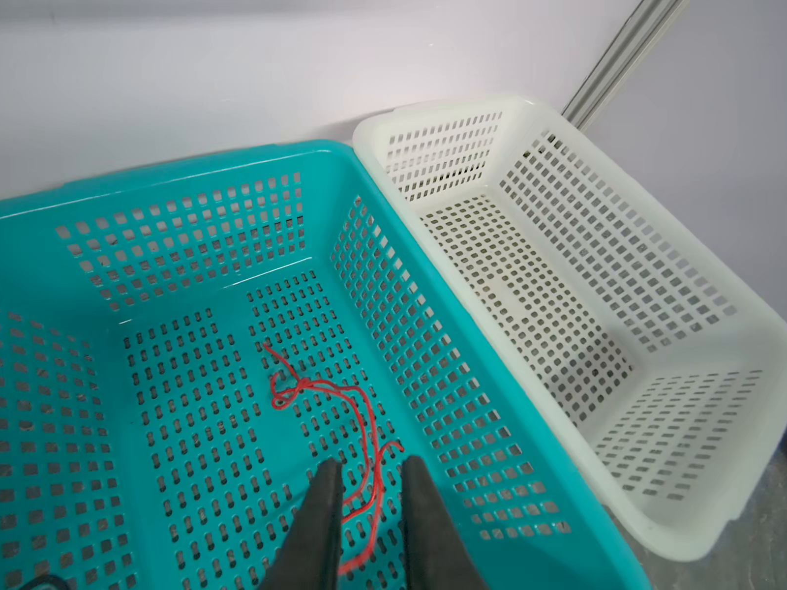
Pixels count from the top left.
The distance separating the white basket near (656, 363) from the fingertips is 38.6 cm.
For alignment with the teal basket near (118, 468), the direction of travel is left.
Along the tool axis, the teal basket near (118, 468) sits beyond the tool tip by 8.9 cm.
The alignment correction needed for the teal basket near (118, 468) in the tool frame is 16.3 cm left and 11.1 cm down.
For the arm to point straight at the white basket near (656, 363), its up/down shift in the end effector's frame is 12.7 cm down.
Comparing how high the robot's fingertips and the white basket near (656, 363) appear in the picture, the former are lower.
